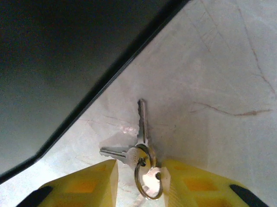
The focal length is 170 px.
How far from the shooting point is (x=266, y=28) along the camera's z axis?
62mm

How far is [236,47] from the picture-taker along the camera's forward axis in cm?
6.7

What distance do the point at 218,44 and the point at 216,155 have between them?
0.05 meters

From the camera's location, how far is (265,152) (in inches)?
2.81

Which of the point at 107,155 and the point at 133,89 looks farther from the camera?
the point at 107,155

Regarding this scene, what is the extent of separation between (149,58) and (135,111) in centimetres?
2.9

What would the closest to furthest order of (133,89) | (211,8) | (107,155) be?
1. (211,8)
2. (133,89)
3. (107,155)

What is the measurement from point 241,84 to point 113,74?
6.2cm

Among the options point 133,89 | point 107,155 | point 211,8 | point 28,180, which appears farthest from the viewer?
point 28,180

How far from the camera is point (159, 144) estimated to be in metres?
0.09

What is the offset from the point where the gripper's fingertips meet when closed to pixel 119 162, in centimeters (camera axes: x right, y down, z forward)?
(-1.2, 0.2, 1.7)

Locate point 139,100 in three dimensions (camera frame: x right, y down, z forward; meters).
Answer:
(0.001, -0.002, 0.092)

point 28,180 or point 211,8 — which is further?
point 28,180

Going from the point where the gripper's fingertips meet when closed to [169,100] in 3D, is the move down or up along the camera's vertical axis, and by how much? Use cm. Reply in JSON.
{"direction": "up", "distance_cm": 3.7}

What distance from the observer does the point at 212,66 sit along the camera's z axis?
73 millimetres

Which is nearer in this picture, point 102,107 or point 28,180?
point 102,107

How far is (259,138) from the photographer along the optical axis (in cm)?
7.1

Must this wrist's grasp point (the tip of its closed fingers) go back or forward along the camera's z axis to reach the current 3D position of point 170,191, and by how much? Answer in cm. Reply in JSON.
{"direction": "back", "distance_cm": 2.4}

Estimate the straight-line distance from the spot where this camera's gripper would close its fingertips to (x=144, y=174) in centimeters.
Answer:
1.3

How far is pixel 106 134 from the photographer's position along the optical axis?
0.11 metres

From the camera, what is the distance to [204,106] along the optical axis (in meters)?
0.08

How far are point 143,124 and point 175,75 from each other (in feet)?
0.10

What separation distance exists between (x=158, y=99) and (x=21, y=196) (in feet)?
0.66

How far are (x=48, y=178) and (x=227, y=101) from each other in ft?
0.52

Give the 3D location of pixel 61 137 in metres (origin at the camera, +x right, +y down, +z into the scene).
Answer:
(-0.058, 0.026, 0.131)

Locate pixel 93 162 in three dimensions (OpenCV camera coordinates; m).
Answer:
(-0.031, 0.041, 0.121)

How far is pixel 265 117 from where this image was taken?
6.8 cm
